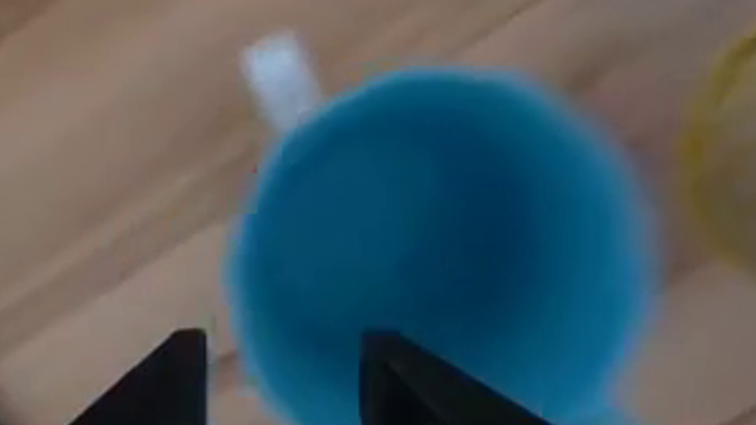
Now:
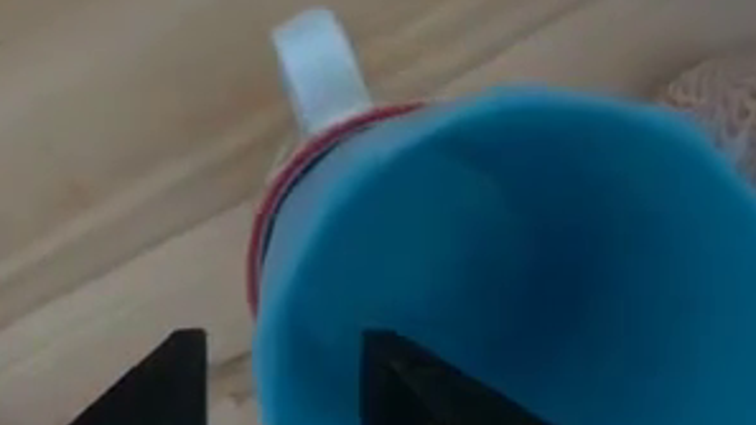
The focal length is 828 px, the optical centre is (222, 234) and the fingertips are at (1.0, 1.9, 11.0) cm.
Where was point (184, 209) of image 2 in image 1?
[184, 218]
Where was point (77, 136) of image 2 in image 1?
[89, 160]
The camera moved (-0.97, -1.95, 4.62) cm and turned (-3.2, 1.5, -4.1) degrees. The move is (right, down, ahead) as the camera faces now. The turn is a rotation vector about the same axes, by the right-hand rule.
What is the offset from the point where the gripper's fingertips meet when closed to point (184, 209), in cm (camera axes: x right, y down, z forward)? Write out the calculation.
Same point in image 1: (184, 218)
Lens distortion: small
Without the rotation = (184, 218) rotated by (3.2, -1.5, 4.1) degrees = (165, 168)
Disparity in y = 168 − 209 = -41 px
Pixels from centre = 168 − 234 = -66 px
Depth = (focal length × move down − pixels from centre × move ahead) / disparity = (828 × (-1.95) − (-66) × 4.62) / (-41) = (-1614.6 − (-304.92)) / (-41) = -1309.68 / (-41) = 31.9 cm
Right of the camera = (x − centre x) × depth / focal length = (184 − 222) × 31.9 / 828 = -1.5 cm
Down from the camera = (y − centre y) × depth / focal length = (209 − 234) × 31.9 / 828 = -1.0 cm
Offset = (right, down, depth) − fingertips = (-1.5, -1.0, 31.9) − (1.0, 1.9, 11.0) = (-2.5, -2.9, 20.9) cm
Is that point where the fingertips would close? no
